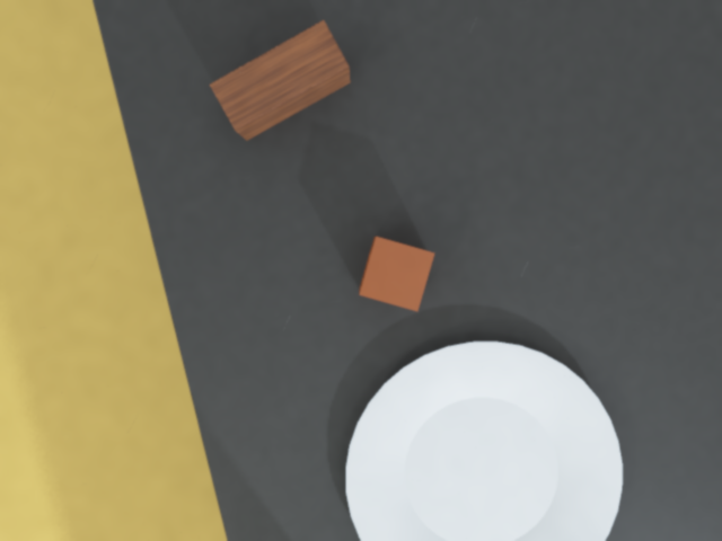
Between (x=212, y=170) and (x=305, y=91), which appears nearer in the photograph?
(x=305, y=91)

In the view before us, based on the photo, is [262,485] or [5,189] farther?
[5,189]

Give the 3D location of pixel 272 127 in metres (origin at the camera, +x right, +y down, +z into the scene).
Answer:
(-0.065, -0.105, 0.420)

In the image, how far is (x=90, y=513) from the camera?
1.170 m

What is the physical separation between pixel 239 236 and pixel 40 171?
2.976 ft

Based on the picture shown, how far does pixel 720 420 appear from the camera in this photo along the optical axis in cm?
43.4

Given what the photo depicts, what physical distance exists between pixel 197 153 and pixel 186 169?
14mm

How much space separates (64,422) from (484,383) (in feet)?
3.397

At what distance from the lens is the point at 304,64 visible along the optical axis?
37.7cm

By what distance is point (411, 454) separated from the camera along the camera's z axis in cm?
43.1

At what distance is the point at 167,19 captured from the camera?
0.415 metres

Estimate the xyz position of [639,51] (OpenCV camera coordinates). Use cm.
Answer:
(20.4, -16.1, 41.8)

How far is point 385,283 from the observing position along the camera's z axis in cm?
38.6

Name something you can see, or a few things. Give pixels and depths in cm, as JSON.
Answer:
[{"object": "block", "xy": [282, 81], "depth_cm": 37.8}, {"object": "cube", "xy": [396, 273], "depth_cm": 38.5}, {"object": "plate", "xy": [484, 452], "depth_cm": 43.1}]

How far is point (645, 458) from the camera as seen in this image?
1.429 feet

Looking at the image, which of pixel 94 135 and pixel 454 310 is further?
pixel 94 135

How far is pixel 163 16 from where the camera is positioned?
1.362 feet

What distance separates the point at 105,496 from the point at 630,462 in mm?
1080
